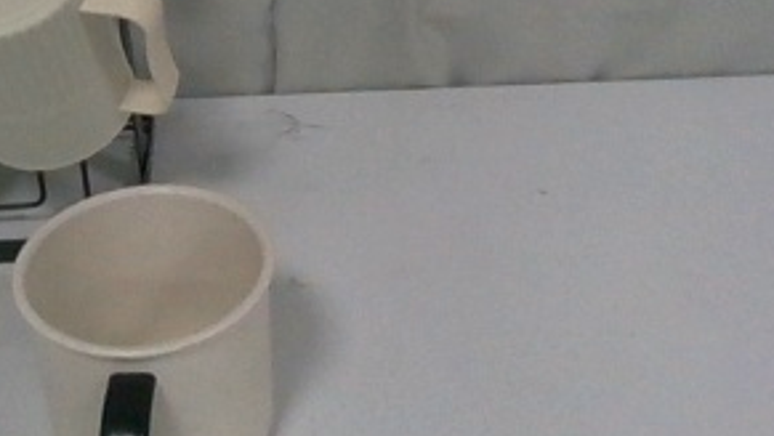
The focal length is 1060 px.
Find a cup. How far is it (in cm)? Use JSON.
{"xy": [142, 285], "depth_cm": 44.6}
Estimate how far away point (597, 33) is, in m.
0.623
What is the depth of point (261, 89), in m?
0.642
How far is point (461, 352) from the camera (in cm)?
45.7
